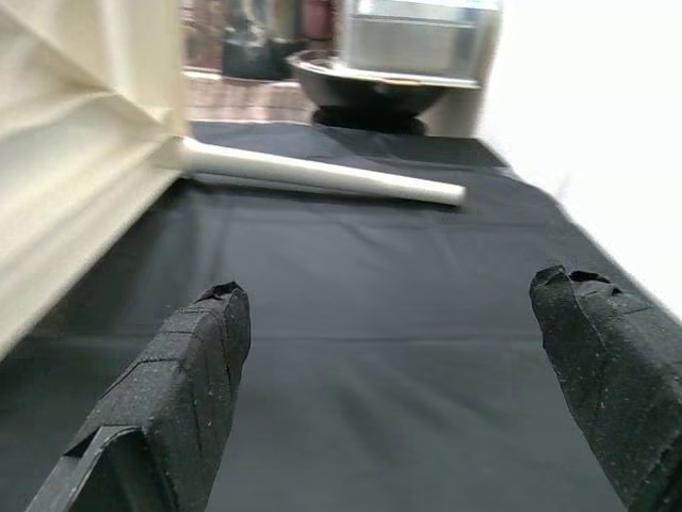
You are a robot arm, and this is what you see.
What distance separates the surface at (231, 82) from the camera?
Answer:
117.2 centimetres, roughly.
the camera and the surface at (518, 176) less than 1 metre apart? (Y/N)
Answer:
Y
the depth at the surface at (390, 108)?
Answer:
Approximately 96.7 centimetres.
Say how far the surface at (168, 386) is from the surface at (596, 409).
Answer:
That's roughly 7.4 centimetres.
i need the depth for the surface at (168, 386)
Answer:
Its depth is about 6.5 centimetres.
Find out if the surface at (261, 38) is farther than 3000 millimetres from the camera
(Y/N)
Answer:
N
